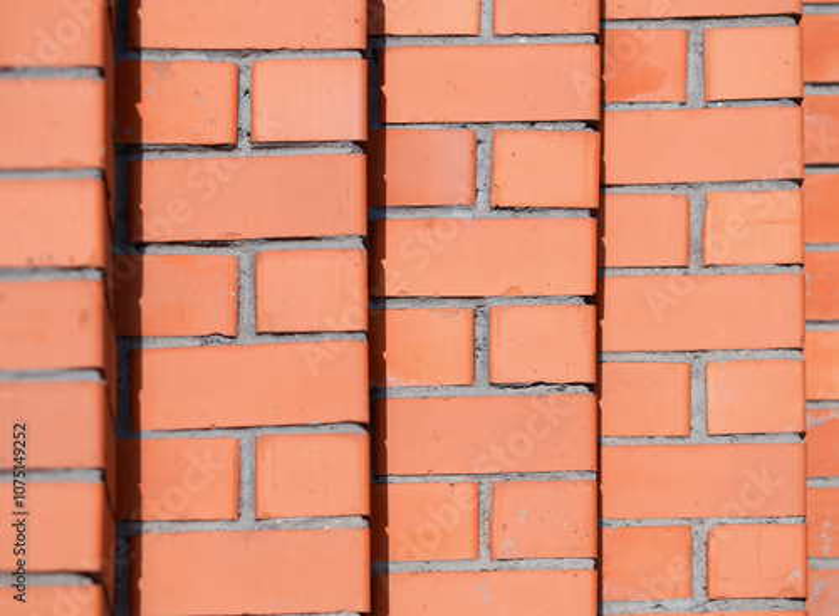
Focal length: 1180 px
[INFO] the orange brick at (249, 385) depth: 4 ft.
